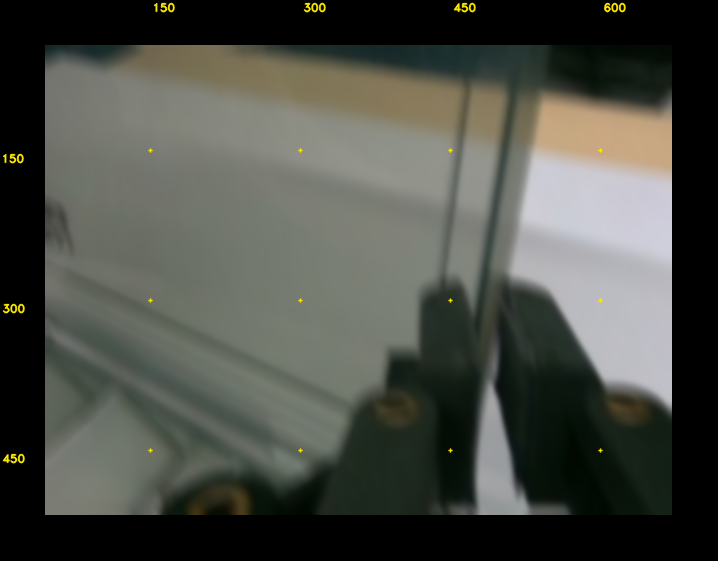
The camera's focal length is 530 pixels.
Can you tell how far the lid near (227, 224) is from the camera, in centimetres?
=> 15.4 cm
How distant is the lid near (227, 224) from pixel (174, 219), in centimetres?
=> 2.3 cm
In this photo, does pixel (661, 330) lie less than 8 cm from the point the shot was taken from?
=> no
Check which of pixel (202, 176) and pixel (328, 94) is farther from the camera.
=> pixel (202, 176)
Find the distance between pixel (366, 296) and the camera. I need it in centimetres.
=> 12.5 cm
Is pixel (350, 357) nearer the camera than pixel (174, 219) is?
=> yes
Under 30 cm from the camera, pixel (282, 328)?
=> yes
